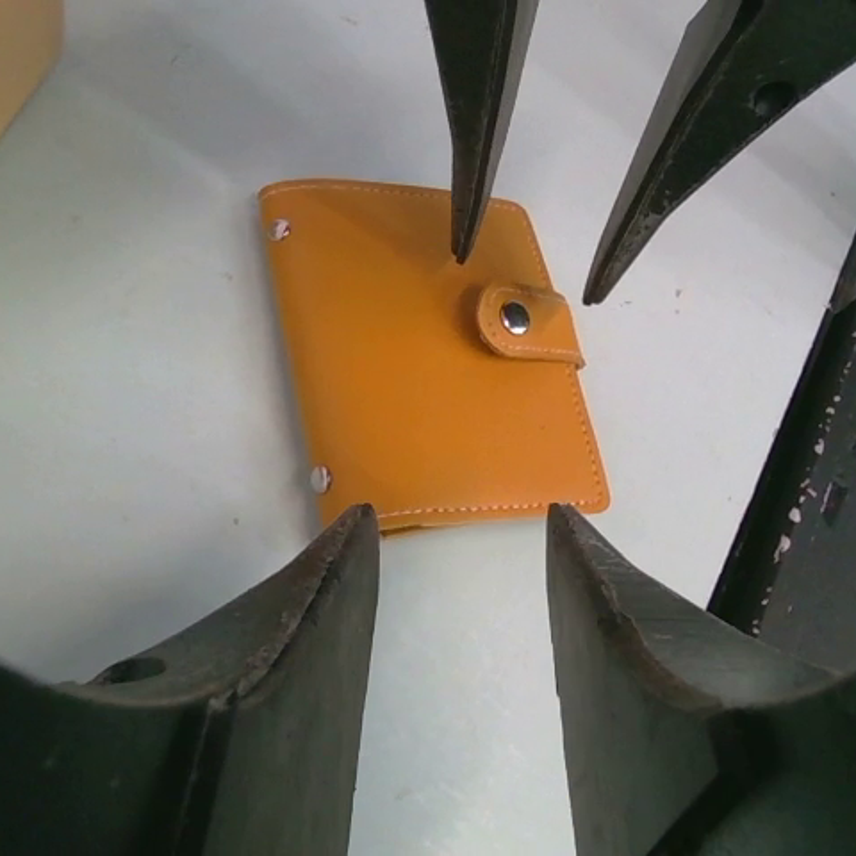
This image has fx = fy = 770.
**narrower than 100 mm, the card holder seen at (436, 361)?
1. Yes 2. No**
1.

